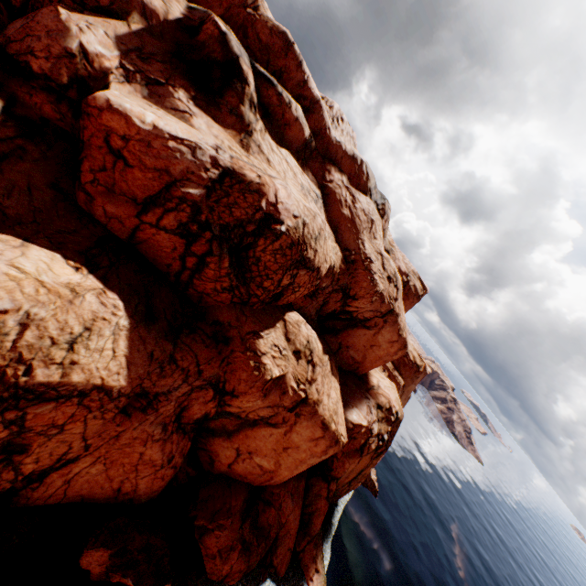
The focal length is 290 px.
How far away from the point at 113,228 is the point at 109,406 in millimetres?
9499

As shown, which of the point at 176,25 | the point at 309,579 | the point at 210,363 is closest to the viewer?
the point at 210,363

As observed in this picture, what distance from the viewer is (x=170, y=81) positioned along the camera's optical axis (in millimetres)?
19344

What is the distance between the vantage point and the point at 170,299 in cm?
1805

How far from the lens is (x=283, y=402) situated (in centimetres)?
2173

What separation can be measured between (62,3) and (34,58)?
19.2ft

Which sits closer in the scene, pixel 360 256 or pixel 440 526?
pixel 360 256

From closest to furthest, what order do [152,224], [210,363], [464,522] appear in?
[152,224] < [210,363] < [464,522]

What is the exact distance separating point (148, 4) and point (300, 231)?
1742 cm

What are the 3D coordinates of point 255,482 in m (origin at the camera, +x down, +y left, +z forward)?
(16.80, 3.29, 26.03)

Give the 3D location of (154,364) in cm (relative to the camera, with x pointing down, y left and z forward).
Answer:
(384, 742, 1566)

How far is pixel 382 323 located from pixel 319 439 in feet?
49.1

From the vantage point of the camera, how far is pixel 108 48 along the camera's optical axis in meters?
16.9

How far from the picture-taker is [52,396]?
451 inches

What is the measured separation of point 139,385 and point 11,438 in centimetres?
499

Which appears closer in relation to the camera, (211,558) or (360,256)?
(211,558)

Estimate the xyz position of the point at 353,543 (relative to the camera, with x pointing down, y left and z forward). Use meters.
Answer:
(33.25, -8.09, 38.91)

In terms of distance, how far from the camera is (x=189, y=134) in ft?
56.7

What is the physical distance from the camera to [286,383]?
2158 cm

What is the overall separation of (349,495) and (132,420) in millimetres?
40804

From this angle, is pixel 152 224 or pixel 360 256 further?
pixel 360 256

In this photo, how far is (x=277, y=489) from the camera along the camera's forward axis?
26781 mm

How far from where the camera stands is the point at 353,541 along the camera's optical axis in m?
39.1
